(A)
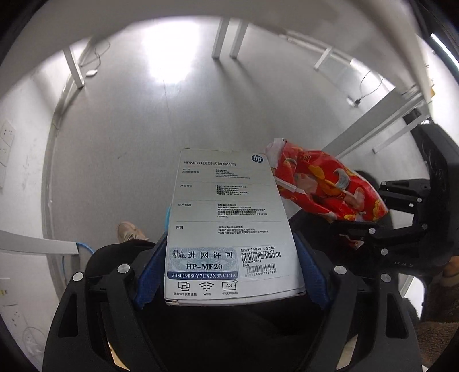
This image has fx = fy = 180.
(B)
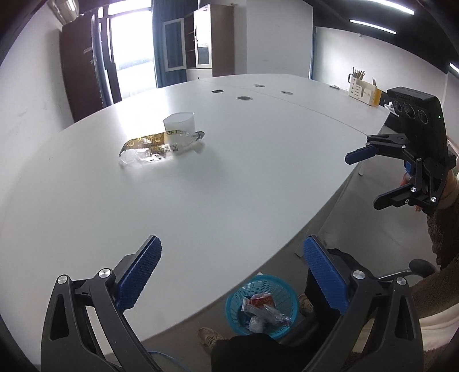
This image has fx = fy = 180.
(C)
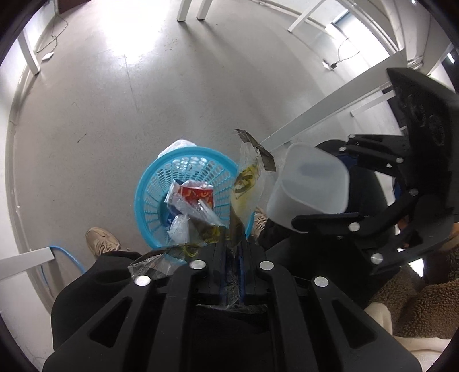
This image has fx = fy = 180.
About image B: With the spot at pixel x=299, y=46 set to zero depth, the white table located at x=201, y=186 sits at -193.6 centimetres.
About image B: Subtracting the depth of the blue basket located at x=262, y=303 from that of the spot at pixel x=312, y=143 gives -25.9 centimetres.
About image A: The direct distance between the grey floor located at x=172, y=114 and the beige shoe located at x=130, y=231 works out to 51.7 centimetres.
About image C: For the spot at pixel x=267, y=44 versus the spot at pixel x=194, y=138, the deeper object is the spot at pixel x=267, y=44.
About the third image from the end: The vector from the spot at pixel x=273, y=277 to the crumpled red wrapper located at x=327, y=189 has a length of 9.2 centimetres.
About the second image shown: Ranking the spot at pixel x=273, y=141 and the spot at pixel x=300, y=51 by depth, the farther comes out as the spot at pixel x=300, y=51.
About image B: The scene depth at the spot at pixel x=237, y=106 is 54.3 centimetres.
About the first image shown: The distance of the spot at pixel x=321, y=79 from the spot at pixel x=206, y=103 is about 118.9 centimetres.
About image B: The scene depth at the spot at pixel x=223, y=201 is 24.2 centimetres.
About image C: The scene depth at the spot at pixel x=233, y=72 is 67.3 centimetres.
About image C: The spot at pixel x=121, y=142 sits 47.9 centimetres from the camera.
